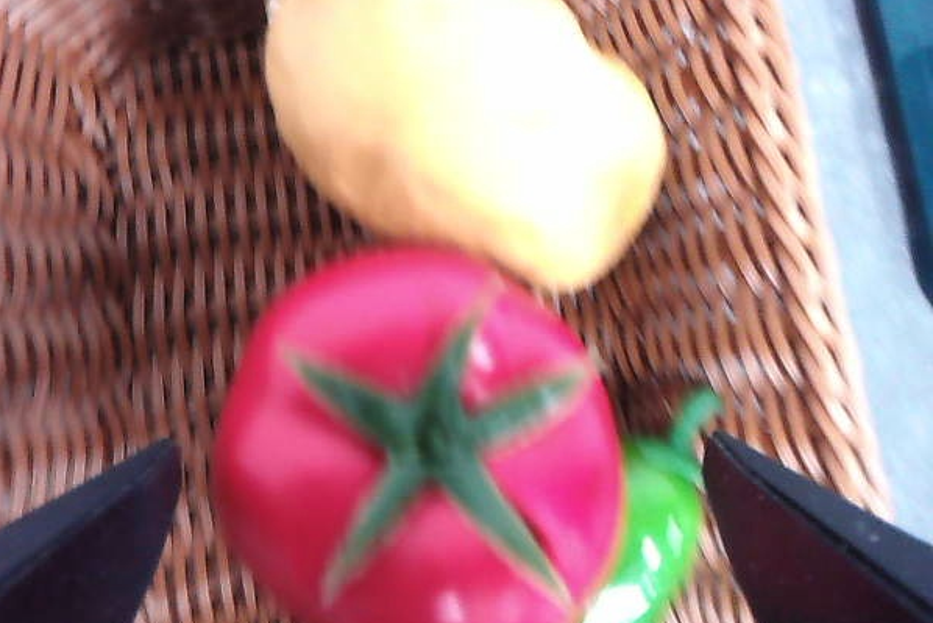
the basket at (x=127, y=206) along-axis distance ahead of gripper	0.078 m
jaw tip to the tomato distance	0.006 m
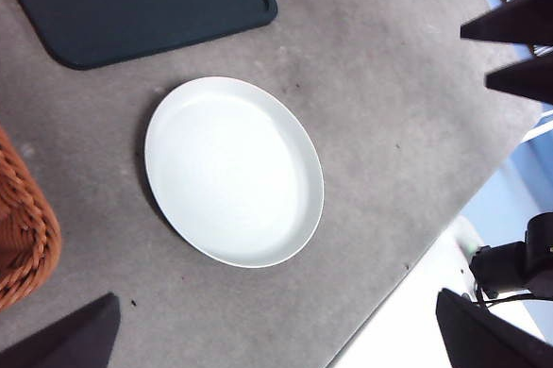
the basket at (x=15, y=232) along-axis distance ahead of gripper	0.125 m
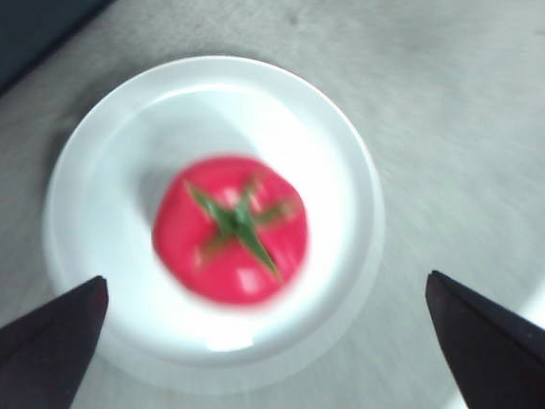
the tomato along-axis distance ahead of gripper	0.081 m
